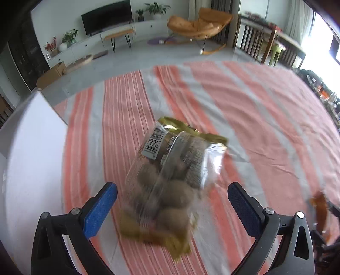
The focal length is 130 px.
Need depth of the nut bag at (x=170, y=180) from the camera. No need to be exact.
Around 0.09 m.
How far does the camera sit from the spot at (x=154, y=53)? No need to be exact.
Around 1.42 m.
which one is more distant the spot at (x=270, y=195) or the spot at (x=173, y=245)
The spot at (x=270, y=195).
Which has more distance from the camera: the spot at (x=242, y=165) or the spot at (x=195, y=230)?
The spot at (x=242, y=165).
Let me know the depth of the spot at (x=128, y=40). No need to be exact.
Around 1.58 m.
